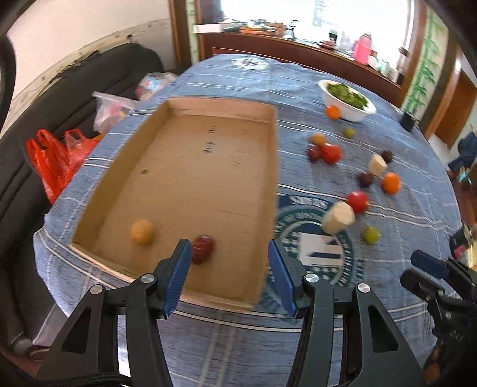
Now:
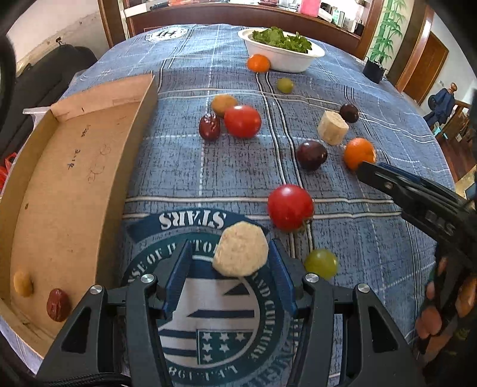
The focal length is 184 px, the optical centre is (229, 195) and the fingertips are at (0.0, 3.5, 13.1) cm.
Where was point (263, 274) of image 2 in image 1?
[346, 236]
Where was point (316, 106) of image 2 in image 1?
[367, 150]
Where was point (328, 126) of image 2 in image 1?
[375, 164]
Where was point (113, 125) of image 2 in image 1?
[241, 133]
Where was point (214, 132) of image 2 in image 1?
[316, 157]
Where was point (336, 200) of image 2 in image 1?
[377, 206]
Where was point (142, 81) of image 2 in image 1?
[264, 108]
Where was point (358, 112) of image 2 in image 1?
[393, 156]
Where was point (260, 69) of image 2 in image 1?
[334, 118]
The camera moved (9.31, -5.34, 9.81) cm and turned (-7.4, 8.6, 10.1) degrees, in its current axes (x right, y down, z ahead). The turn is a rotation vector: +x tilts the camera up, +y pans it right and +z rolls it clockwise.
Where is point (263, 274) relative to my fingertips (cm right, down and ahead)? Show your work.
Same point in image 1: (346, 236)
Lens distortion: significant, but it mostly cancels in the depth
With the camera's turn undone = (346, 236) rotated by (7.4, -8.6, -10.1) degrees = (312, 193)
Parallax in y = 193 - 274 = -81 px
Pixels from centre = 193 - 195 = -2 px
Depth = (focal length · move down - pixels from centre · move ahead) / parallax = (184 · (-5.34) - (-2) · 9.81) / (-81) = (-982.56 - (-19.62)) / (-81) = -962.94 / (-81) = 11.9 cm
Right of the camera ≈ 2.4 cm
Down from the camera ≈ 5.5 cm
Offset = (right, down, depth) - fingertips = (2.4, 5.5, 11.9) - (0.0, 3.5, 13.1) = (2.4, 2.0, -1.2) cm
Between the fingers? maybe
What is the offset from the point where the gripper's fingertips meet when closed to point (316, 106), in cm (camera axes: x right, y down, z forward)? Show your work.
Same point in image 1: (367, 150)
Lens distortion: too large to triangulate
Estimated depth ≈ 20.5 cm
Right of the camera ≈ 11.6 cm
Down from the camera ≈ -11.8 cm
Offset = (right, down, depth) - fingertips = (11.6, -11.8, 20.5) - (0.0, 3.5, 13.1) = (11.6, -15.3, 7.4) cm
Between the fingers? no
